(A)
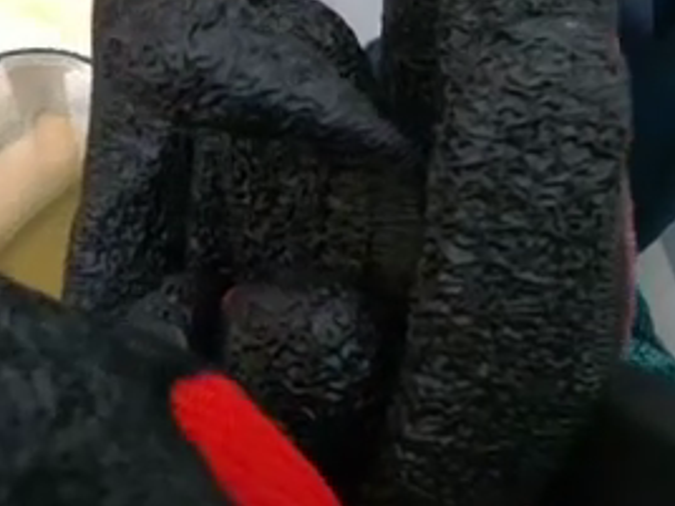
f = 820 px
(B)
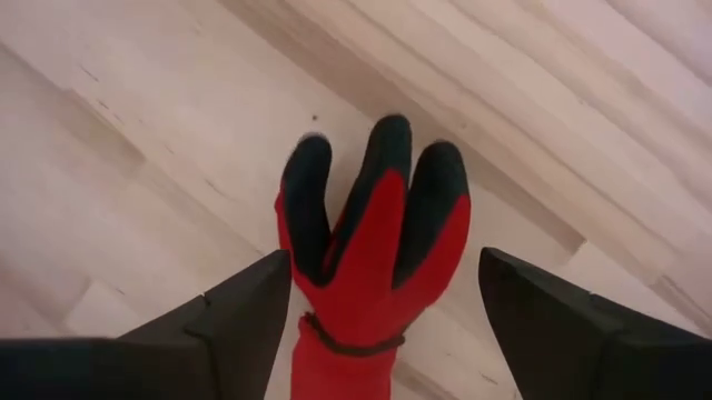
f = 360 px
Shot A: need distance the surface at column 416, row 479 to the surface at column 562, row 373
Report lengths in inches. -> Estimated: 0.7 inches.
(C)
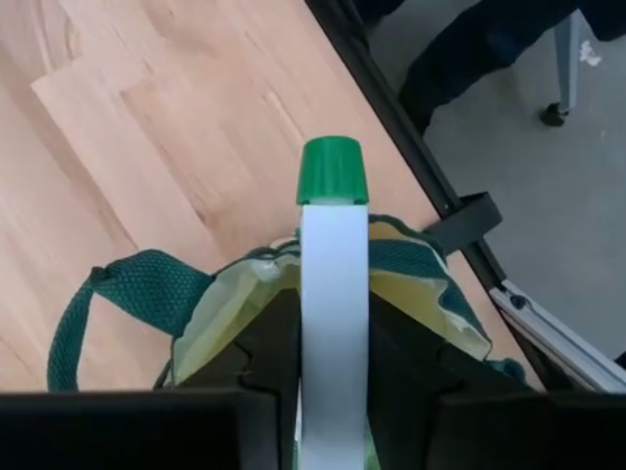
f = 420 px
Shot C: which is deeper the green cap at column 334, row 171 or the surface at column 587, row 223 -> Probably the surface at column 587, row 223.
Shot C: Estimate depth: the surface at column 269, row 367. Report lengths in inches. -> It's about 2.6 inches away.
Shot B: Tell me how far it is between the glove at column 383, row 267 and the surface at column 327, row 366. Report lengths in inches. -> Estimated: 2.8 inches.
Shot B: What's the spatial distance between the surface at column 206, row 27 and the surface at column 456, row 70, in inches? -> Estimated: 6.4 inches.
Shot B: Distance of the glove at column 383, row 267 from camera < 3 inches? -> No
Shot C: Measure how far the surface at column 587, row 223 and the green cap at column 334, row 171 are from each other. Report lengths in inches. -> ~59.6 inches
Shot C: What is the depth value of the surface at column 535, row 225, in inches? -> It's roughly 51.6 inches from the lens.
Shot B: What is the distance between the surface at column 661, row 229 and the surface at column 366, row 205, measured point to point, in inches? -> The distance is about 7.6 inches.
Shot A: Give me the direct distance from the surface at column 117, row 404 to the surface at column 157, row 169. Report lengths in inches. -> Roughly 1.4 inches.
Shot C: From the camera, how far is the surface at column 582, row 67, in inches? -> Somewhere near 53.6 inches.
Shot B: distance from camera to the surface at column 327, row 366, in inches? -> I'd say 7.6 inches.
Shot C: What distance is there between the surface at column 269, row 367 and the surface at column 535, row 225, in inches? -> They're about 55.8 inches apart.
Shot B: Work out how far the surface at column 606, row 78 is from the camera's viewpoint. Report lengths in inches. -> Its depth is about 8.5 inches.
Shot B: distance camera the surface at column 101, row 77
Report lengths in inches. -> Approximately 9.5 inches.
